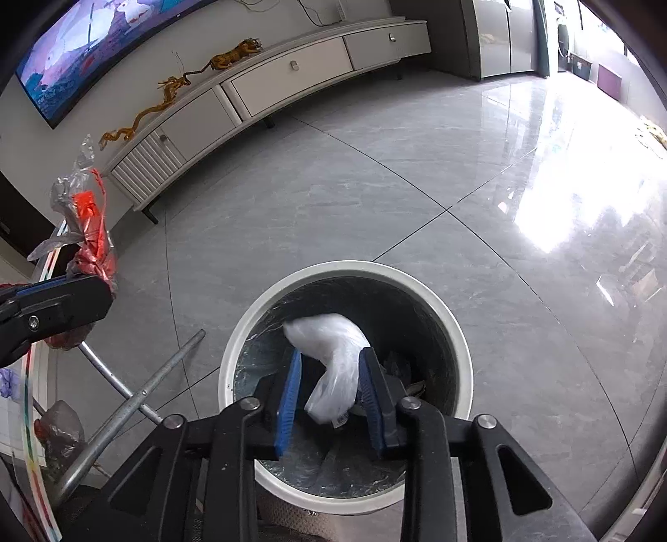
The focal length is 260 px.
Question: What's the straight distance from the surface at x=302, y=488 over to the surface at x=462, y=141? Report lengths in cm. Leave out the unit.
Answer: 99.5

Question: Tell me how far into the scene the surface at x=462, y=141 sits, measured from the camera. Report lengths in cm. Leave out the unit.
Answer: 69.6

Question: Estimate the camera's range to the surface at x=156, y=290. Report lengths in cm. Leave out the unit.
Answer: 77.1

